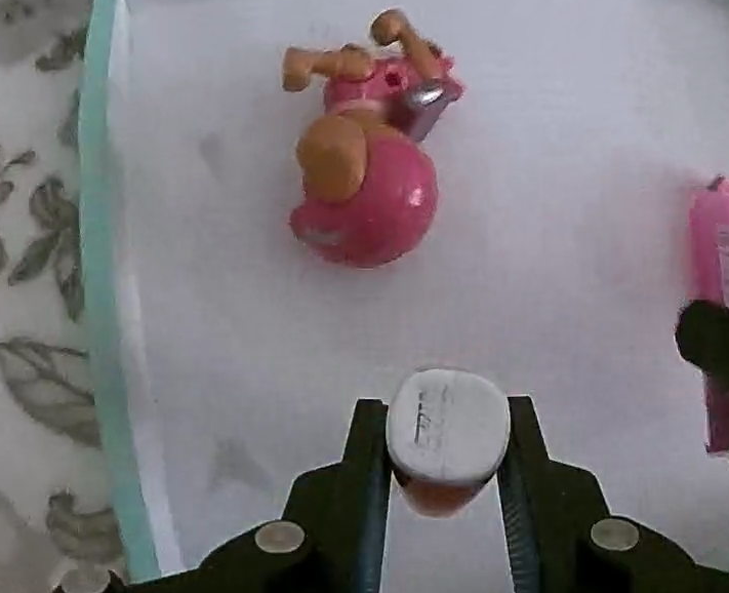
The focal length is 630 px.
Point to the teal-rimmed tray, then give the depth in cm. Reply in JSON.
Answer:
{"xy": [94, 125], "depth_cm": 15.8}

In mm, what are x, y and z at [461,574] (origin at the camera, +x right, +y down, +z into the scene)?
(26, 81, 169)

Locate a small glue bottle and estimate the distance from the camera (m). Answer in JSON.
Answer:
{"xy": [447, 442], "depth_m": 0.100}

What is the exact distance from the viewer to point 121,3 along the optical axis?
185 millimetres

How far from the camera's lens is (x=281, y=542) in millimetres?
82

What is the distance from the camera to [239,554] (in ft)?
0.261

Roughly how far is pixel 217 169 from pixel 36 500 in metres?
0.113

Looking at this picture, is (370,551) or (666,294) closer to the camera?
(370,551)

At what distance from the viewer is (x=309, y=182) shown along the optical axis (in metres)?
0.156

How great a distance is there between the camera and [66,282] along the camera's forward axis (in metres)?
0.175

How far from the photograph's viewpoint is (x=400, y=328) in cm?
18.3

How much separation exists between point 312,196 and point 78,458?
100 millimetres

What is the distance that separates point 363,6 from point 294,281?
0.103 m

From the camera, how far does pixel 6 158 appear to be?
17.9 cm

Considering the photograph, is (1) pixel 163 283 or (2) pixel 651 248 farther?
(2) pixel 651 248

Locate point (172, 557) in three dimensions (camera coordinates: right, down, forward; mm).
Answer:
(-54, 71, 157)

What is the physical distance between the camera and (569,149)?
0.207 meters

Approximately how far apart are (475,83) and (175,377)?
0.137 metres

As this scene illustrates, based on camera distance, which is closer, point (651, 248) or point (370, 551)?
point (370, 551)
